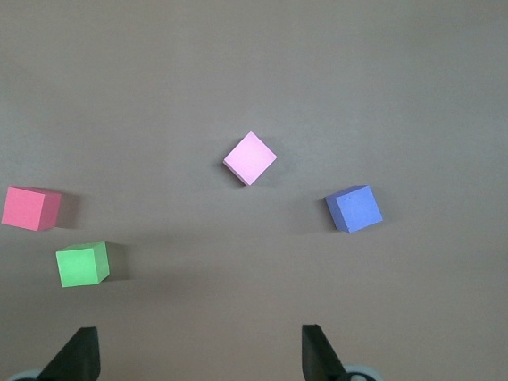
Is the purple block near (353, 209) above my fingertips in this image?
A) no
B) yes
B
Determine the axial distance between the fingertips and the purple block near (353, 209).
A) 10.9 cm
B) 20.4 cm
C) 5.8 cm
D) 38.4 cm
D
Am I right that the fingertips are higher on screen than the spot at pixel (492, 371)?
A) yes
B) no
A
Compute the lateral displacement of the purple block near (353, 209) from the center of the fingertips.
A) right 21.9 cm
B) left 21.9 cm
A
